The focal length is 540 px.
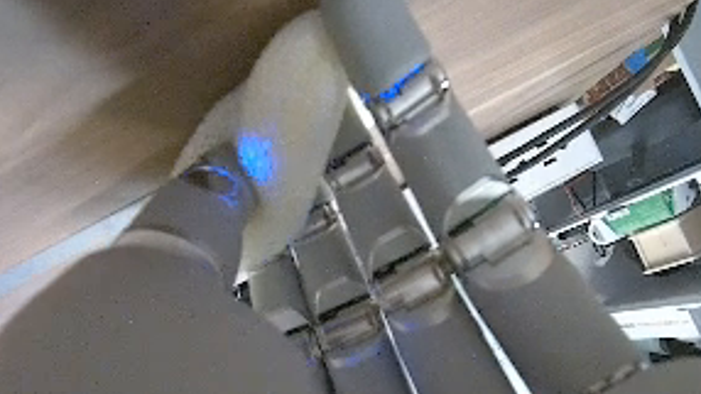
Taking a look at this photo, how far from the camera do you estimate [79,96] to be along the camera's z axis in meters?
0.110

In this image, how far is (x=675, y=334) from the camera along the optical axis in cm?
180.4

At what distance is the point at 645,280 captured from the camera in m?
2.026

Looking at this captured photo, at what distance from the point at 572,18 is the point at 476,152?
169 mm

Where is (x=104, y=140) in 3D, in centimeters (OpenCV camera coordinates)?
(-6.1, -1.3, 13.0)

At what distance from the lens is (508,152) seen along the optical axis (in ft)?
1.306

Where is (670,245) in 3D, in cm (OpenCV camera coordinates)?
(84.4, 14.0, 160.8)

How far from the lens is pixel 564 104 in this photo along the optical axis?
1.433 feet

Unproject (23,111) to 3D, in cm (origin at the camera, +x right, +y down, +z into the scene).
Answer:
(-6.5, -1.6, 10.4)

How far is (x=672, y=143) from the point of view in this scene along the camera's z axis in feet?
4.973

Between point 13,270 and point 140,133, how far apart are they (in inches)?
2.93

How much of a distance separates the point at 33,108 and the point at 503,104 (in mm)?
271

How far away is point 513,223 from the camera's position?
0.101 meters

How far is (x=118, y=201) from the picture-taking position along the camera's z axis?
0.164m

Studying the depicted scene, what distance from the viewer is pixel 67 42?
9.7 centimetres
